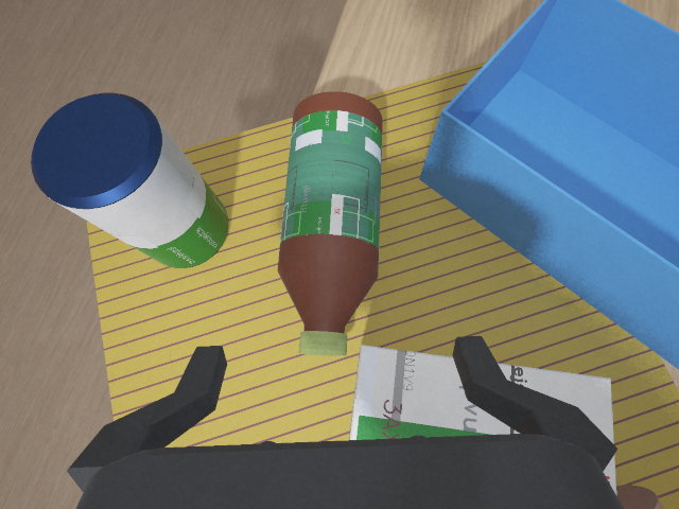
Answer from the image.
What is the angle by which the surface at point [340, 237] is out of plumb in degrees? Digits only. 75
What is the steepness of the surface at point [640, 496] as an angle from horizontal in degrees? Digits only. 90
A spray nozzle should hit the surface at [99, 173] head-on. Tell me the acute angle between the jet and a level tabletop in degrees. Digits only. 90
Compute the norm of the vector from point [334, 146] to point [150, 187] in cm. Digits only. 11.2
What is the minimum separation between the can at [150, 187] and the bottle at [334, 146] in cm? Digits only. 4.8
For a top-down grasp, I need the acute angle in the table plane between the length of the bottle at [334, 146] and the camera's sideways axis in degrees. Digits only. 87
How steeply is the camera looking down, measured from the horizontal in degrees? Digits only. 73
